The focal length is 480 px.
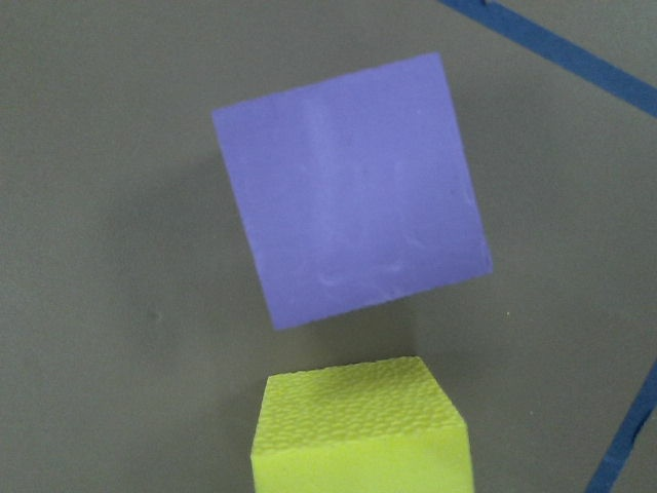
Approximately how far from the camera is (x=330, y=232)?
12.3 centimetres

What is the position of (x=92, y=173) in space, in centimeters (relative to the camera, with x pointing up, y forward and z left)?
(2.8, 17.9, 8.8)

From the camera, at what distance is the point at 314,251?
0.406ft

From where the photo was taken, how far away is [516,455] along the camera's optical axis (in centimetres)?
19.6

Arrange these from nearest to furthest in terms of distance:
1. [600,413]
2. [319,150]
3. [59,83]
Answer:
[319,150] < [59,83] < [600,413]

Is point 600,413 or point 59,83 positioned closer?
point 59,83

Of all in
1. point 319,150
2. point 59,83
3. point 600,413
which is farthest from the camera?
point 600,413

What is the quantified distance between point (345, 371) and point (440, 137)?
99mm

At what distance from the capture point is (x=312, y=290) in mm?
125

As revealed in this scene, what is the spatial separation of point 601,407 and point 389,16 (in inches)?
6.95

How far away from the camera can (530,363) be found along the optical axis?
0.631 ft

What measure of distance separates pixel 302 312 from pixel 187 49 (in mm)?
113

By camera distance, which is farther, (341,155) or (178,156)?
(178,156)

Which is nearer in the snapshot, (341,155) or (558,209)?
(341,155)

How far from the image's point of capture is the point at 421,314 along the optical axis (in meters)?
0.19

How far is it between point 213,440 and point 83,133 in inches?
5.06

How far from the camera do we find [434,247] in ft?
0.41

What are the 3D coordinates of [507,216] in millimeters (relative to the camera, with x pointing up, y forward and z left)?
(13, 186, -70)

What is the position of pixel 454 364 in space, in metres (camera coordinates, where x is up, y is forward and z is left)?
(-0.046, 0.191, -0.050)

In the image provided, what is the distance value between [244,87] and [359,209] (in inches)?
3.29

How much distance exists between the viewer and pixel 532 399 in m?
0.19

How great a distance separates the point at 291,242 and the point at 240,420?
3.94 inches

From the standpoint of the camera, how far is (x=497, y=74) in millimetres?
181
